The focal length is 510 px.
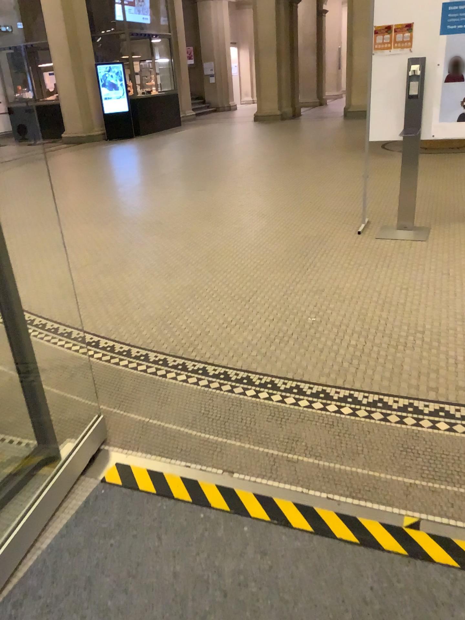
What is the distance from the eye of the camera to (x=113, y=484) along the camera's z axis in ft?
6.13

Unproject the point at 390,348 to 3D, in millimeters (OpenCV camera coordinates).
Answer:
(808, 232, 2615)

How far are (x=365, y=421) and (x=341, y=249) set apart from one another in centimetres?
221

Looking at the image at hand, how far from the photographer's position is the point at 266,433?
207 centimetres

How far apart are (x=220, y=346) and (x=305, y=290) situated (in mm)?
871

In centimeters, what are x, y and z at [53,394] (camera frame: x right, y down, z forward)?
(-86, 44, 247)

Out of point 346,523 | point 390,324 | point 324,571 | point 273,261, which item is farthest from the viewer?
point 273,261

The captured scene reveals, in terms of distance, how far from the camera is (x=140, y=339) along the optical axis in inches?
115

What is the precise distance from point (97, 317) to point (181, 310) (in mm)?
536

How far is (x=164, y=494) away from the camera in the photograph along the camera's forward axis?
181cm

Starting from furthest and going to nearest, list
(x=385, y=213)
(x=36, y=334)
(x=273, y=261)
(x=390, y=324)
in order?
(x=385, y=213), (x=273, y=261), (x=36, y=334), (x=390, y=324)

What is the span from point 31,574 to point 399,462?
1.28 m

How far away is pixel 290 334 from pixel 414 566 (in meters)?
1.50

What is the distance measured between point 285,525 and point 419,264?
2526 millimetres

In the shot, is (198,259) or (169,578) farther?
(198,259)

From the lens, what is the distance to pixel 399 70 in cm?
400

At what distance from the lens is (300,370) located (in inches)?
98.2

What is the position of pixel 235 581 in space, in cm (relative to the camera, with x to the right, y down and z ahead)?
(1, 80, 148)

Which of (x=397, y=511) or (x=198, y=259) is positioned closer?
(x=397, y=511)

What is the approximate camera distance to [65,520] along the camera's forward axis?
1.72 meters

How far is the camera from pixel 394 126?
4152 millimetres

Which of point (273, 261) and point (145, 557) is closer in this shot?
point (145, 557)

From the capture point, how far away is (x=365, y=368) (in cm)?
247
